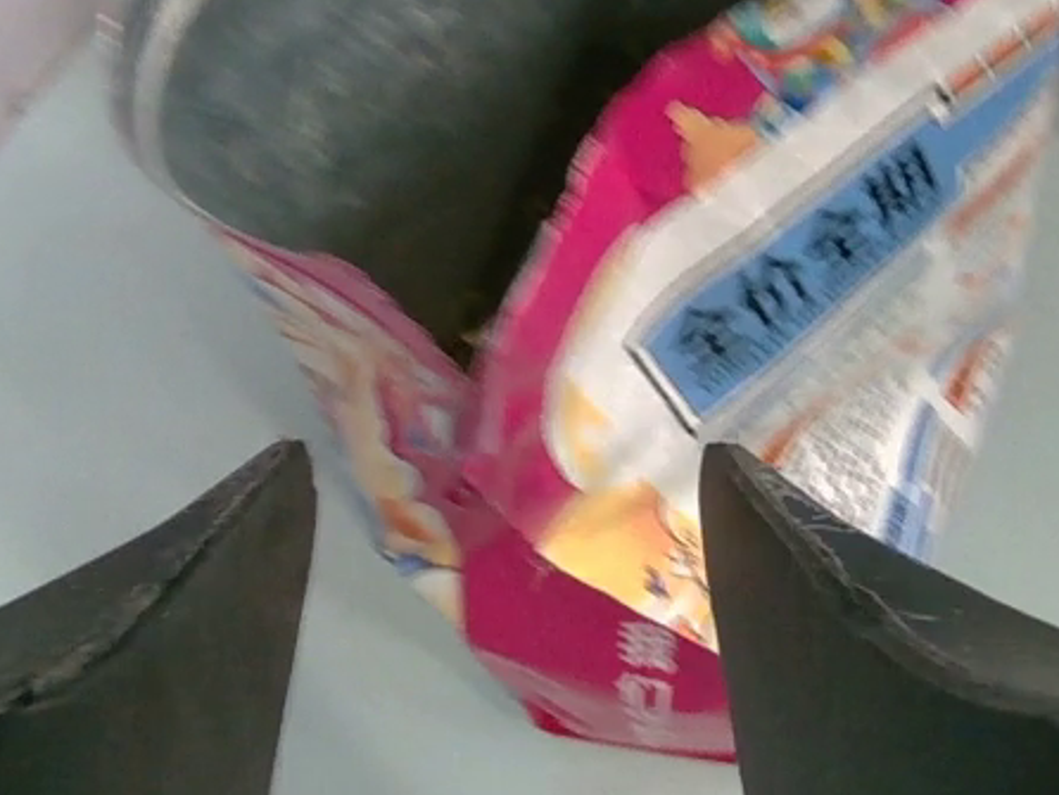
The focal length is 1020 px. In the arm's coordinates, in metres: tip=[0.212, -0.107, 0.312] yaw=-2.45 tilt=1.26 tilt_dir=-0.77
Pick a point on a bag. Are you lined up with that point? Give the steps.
Bag: at (499, 482)
Going straight down, the gripper lands at: (634, 557)
Error right in the image ≈ -0.018 m
Error up in the image ≈ 0.010 m
Image right, in the arm's axes = (cos(yaw), sin(yaw)) = (cos(-2.45), sin(-2.45)) = (-0.770, -0.638)
Image up, in the arm's axes = (-sin(yaw), cos(yaw)) = (0.638, -0.770)
Move = error right × image right + error up × image up = -0.018 × (-0.770, -0.638) + 0.010 × (0.638, -0.770) = (0.020, 0.004) m
Goal = tip + move = (0.212, -0.107) + (0.020, 0.004) = (0.232, -0.103) m
Distance to move = √(0.020² + 0.004²) = 0.02040 m
Lined up (within 0.02 m)? 0.02040 ≥ 0.02, so no
